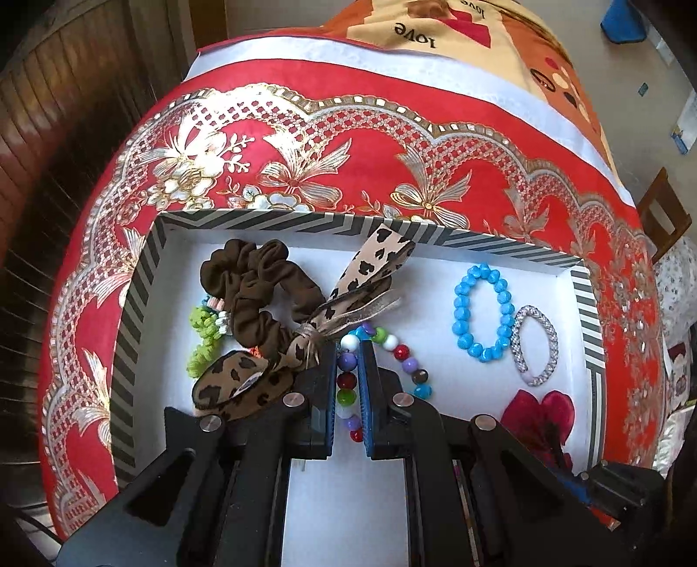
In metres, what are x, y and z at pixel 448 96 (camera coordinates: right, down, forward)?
(0.103, -0.189, 0.205)

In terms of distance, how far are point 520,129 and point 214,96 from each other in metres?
0.317

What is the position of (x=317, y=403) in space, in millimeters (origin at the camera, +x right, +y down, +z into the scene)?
(-9, 38, 81)

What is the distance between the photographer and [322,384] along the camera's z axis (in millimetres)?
90

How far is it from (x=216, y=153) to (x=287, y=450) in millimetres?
224

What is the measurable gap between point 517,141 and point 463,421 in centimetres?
27.4

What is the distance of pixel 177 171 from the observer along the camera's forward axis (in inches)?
7.40

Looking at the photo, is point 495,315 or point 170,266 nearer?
point 170,266

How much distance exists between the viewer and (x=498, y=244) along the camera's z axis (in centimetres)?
16.3

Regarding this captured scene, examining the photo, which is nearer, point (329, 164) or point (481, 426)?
point (481, 426)

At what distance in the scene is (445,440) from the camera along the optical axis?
0.199ft

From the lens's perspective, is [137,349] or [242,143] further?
[242,143]

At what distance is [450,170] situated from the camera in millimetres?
204

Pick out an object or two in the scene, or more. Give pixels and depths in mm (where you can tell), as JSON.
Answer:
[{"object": "red velvet bow clip", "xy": [540, 415], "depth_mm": 134}, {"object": "blue bead bracelet", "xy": [482, 312]}, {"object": "multicoloured bead bracelet", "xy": [349, 384]}, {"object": "silver sparkly bracelet", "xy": [535, 345]}, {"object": "green coil tie", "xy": [203, 336]}, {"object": "brown scrunchie", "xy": [257, 292], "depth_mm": 133}]

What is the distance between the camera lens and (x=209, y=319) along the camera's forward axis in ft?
0.441

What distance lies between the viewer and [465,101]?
204mm

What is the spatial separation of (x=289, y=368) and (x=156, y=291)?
0.318 ft

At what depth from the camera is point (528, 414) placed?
0.448 ft
